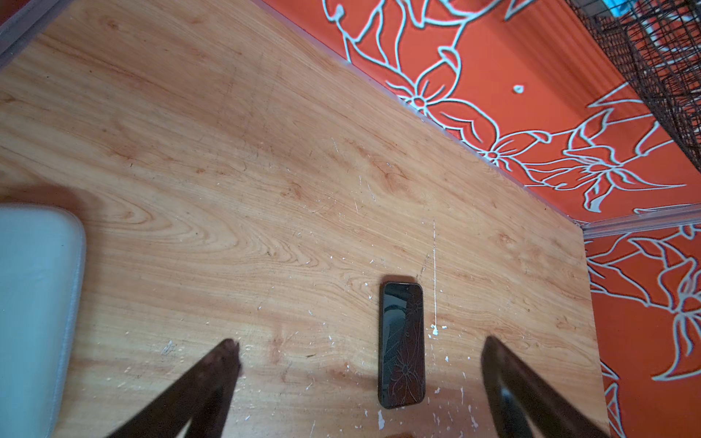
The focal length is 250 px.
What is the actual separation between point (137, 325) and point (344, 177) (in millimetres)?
282

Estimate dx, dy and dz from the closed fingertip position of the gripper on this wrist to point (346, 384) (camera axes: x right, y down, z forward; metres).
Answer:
(-0.011, 0.151, 0.212)

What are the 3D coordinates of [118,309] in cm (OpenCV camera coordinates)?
(-21.9, 8.5, 22.7)

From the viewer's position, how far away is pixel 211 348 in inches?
9.93

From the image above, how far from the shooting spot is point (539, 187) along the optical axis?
651mm

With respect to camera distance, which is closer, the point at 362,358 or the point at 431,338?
the point at 362,358

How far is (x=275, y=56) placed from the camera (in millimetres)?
369

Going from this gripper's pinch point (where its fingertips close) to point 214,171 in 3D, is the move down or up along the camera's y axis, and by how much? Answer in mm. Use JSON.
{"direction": "up", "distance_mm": 95}

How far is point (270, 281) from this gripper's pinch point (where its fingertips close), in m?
0.224

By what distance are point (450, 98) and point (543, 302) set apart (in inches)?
18.22

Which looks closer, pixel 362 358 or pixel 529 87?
pixel 362 358

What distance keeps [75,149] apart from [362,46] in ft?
1.317

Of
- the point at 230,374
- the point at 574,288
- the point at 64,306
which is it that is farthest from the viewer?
the point at 574,288

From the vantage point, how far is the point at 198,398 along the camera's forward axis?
7.2cm

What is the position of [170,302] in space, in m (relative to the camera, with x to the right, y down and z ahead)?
(-0.184, 0.085, 0.246)

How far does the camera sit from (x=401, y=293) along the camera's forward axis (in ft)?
1.195

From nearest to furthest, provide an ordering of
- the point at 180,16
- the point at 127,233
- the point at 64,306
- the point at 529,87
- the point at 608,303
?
1. the point at 64,306
2. the point at 127,233
3. the point at 180,16
4. the point at 529,87
5. the point at 608,303

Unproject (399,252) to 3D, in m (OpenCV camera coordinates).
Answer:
(0.072, 0.061, 0.394)

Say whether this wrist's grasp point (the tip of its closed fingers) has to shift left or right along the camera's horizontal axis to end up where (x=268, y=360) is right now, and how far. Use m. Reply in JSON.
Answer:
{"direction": "left", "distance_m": 0.097}

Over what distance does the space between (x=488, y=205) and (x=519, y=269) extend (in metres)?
0.146

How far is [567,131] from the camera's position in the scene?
19.40 inches

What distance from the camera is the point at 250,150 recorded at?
1.047 ft

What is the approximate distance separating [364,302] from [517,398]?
0.279 metres

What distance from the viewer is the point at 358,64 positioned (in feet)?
1.486

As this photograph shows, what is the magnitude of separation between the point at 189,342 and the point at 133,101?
251 mm

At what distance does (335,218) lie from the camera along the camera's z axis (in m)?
0.354
